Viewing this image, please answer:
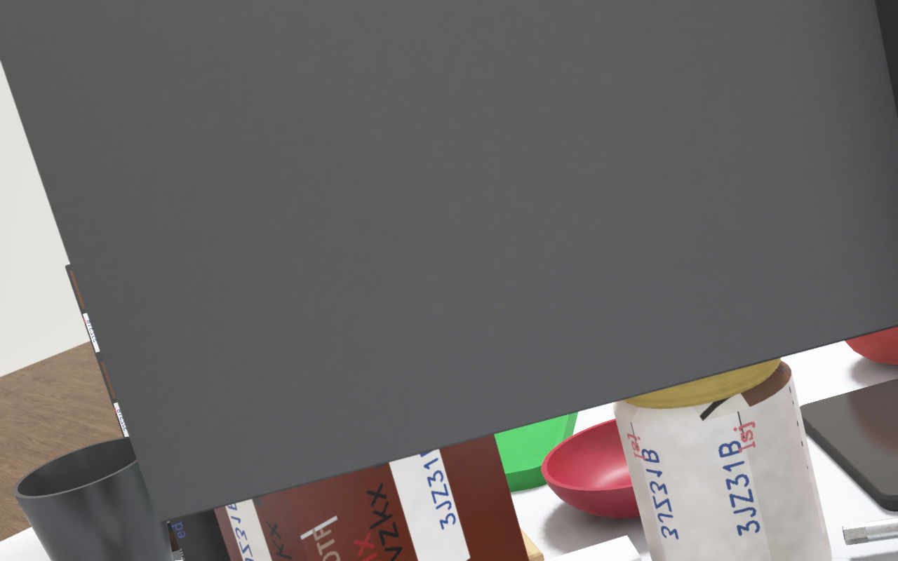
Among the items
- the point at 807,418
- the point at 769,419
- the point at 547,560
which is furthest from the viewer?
the point at 807,418

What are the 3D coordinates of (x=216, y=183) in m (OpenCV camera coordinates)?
(-0.072, -0.030, 0.411)

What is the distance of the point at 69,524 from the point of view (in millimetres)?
728

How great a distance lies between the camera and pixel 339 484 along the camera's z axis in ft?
1.573

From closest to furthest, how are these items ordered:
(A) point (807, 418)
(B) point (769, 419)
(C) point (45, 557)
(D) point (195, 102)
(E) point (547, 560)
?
(D) point (195, 102) < (B) point (769, 419) < (E) point (547, 560) < (A) point (807, 418) < (C) point (45, 557)

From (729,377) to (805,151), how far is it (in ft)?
0.501

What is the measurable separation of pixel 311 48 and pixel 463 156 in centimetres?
5.7

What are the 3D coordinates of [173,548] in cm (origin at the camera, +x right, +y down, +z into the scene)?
(-17.0, 16.5, 82.1)

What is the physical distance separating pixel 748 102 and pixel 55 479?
1.727ft

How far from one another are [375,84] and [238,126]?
4.4 cm

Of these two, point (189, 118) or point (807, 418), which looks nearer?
point (189, 118)

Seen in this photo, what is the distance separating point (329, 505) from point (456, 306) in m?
0.102

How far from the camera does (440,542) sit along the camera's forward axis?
50.9 centimetres

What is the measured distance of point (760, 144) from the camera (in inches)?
16.25

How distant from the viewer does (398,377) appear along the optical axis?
1.397ft

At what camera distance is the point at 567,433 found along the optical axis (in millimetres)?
817

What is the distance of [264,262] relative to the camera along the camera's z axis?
0.416 meters

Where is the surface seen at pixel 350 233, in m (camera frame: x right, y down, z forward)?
(-0.031, -0.015, 0.415)

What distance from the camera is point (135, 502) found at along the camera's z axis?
741 millimetres

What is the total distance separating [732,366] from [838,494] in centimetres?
26.0

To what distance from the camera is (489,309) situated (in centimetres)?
42.2

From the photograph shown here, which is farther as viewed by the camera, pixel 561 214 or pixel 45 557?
pixel 45 557

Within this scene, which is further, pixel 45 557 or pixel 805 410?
pixel 45 557
